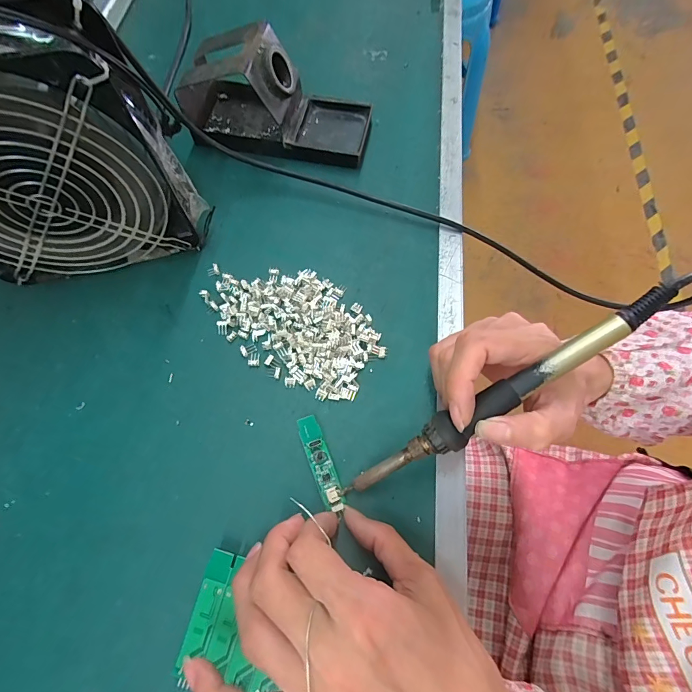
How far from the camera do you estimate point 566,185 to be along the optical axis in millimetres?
1377

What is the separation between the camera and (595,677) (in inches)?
10.60

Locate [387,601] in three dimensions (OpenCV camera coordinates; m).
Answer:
(0.017, 0.107, 0.155)

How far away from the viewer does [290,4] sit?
44.7cm

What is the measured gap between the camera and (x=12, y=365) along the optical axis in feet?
0.88

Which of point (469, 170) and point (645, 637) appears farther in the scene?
point (469, 170)

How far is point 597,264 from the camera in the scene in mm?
1233

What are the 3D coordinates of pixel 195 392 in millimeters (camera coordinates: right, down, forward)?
(-106, 33, 262)

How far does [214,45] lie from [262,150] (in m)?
0.09

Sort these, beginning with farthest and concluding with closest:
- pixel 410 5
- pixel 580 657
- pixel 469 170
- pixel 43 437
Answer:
pixel 469 170 > pixel 410 5 > pixel 580 657 > pixel 43 437

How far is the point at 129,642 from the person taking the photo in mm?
206

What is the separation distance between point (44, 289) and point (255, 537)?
0.826 feet

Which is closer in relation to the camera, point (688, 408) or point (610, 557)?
point (688, 408)

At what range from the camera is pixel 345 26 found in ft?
1.42

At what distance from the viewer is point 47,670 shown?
0.663 ft

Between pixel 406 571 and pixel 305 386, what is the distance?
0.13 m

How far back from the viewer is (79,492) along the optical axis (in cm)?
23.6

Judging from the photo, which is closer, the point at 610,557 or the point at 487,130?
the point at 610,557

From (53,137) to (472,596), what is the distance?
1.582 ft

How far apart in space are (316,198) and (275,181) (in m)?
0.04

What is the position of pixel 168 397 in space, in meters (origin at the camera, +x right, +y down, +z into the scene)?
(-0.125, 0.036, 0.260)

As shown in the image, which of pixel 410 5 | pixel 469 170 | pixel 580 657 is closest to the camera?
pixel 580 657

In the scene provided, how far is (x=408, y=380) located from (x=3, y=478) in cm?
27.4
